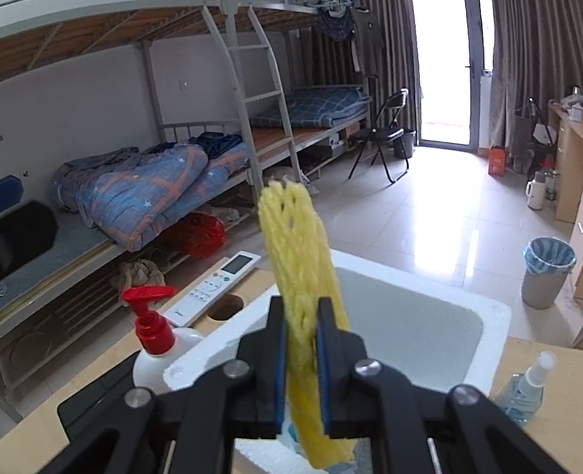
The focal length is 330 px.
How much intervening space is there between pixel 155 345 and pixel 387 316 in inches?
7.10

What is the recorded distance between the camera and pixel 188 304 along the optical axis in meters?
0.46

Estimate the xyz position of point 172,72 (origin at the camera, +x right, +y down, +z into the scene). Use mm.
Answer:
(-1005, -1356, 2318)

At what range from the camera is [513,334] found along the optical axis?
44.04 inches

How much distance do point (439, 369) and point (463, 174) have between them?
2.85 meters

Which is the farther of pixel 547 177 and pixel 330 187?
pixel 330 187

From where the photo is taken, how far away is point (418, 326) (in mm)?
230

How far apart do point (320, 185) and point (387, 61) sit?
1.64m

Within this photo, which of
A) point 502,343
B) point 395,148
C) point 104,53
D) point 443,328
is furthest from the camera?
point 395,148

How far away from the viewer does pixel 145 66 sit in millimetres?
2086

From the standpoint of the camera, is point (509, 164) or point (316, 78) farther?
point (316, 78)

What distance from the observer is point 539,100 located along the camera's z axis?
7.181 ft

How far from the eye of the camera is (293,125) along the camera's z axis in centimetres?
286.6

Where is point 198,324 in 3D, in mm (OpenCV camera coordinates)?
(-135, 127, 446)

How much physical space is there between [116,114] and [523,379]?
2.57 meters

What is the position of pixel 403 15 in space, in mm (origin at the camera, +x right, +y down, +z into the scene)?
(1163, -2307, 2640)

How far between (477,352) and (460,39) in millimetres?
3572

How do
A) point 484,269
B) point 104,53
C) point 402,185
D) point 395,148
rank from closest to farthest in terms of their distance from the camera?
point 484,269 → point 104,53 → point 402,185 → point 395,148

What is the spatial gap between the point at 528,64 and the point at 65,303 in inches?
161.64

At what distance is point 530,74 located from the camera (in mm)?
2130

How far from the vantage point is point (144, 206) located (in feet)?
4.07

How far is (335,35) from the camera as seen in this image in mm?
2301
